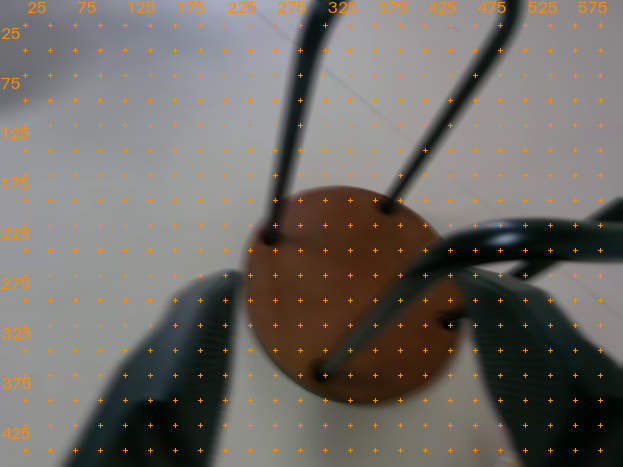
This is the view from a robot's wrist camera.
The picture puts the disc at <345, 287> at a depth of 18 centimeters.
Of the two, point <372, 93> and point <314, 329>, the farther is point <372, 93>.
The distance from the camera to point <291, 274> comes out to 18 centimeters.
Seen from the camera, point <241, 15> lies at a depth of 28 centimeters.
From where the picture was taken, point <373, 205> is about 21 centimeters away.
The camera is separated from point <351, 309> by 17 centimeters.
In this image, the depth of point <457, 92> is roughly 14 centimeters.
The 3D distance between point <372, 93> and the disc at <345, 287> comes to 15 centimeters.
